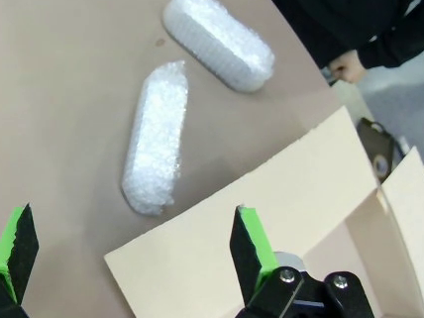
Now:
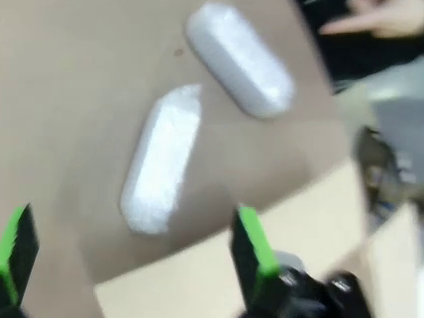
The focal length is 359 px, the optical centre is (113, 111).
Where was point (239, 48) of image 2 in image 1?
[215, 22]
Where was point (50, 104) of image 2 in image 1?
[40, 102]
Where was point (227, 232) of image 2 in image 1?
[234, 186]
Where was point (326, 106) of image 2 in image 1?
[312, 76]
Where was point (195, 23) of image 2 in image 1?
[170, 10]
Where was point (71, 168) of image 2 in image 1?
[68, 161]
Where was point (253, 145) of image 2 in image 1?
[246, 119]
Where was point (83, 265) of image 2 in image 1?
[92, 259]
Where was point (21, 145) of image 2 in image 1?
[16, 144]
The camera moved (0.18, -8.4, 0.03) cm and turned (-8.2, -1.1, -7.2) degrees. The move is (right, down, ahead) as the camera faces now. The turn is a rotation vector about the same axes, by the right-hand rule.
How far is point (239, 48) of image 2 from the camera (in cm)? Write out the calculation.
Same point in image 1: (215, 22)
Lens distortion: too large to triangulate
Depth ≈ 44.0 cm
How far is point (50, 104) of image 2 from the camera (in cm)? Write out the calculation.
Same point in image 1: (40, 102)
Lens distortion: small
Corrected for the turn = (40, 102) rotated by (8.2, 1.1, 7.2) degrees = (51, 41)
Shift in y = 41 - 104 = -63 px
Pixels from centre = 41 - 111 = -70 px
Depth = (focal length · move down - pixels from centre · move ahead) / shift = (359 · (-8.4) - (-70) · 0.03) / (-63) = (-3015.6 - (-2.1)) / (-63) = -3013.5 / (-63) = 47.8 cm
